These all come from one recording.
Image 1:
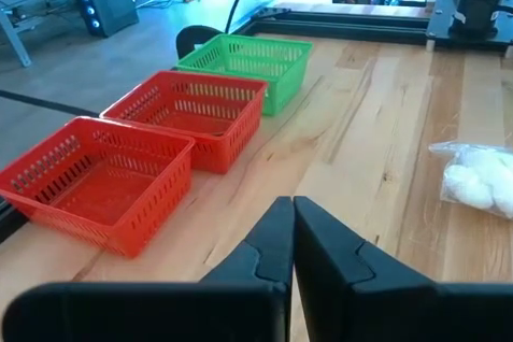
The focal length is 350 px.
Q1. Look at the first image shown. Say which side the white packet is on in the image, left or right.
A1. Right.

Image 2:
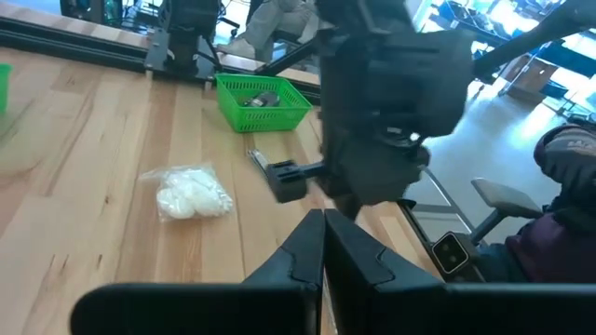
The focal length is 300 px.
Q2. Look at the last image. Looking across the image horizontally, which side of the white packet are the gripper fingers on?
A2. Right.

